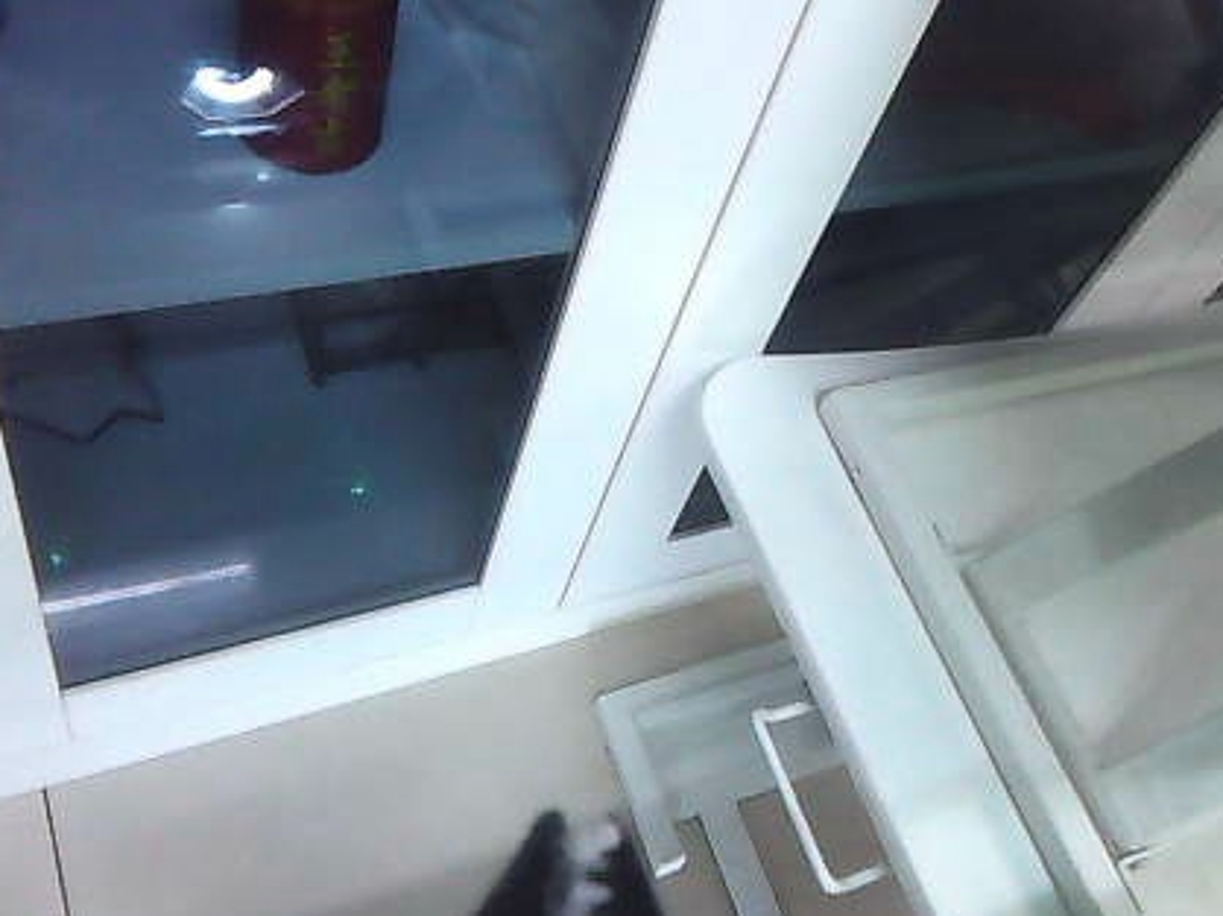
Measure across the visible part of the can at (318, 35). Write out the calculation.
Real size ~ 6.4 cm
Edges: (241, 35), (393, 35)
Size in the image = 393 - 241 = 152 px
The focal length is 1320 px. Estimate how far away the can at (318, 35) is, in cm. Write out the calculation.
Distance from the camera = focal length * real size / size in the image = 1320 * 6.4 / 152 = 55.6 cm
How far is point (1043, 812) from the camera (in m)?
0.62
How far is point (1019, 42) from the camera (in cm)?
61.4
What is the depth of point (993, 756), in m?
0.64
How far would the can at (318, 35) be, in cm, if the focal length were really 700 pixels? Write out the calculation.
Distance from the camera = focal length * real size / size in the image = 700 * 6.4 / 152 = 29.5 cm
